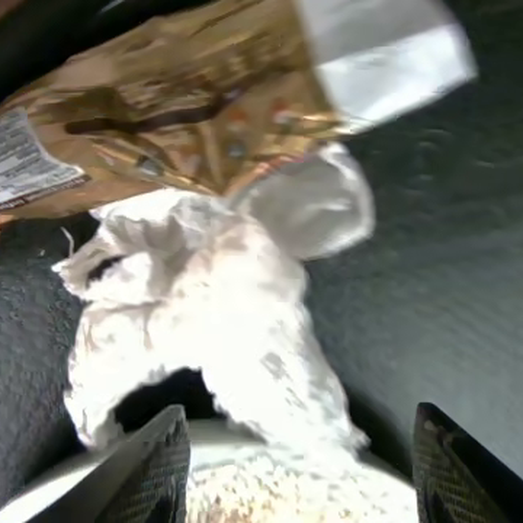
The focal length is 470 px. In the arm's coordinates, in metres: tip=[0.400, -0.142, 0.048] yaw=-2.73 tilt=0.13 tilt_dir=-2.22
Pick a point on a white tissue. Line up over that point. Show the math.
White tissue: pixel (195, 307)
Where the gripper would land: (289, 352)
Error right in the picture ≈ -0.023 m
Error up in the picture ≈ 0.012 m
Picture right, in the arm's axes = (cos(yaw), sin(yaw)) = (cos(-2.73), sin(-2.73)) = (-0.916, -0.400)
Picture up, in the arm's axes = (-sin(yaw), cos(yaw)) = (0.400, -0.916)
Move = error right · picture right + error up · picture up = -0.023 · (-0.916, -0.400) + 0.012 · (0.400, -0.916) = (0.026, -0.002) m
New position = tip + move = (0.400, -0.142) + (0.026, -0.002) = (0.426, -0.144) m
Length of the move = √(0.026² + (-0.002)²) = 0.026 m
Lined up before moving (within 0.02 m)? 0.026 ≥ 0.02, so no
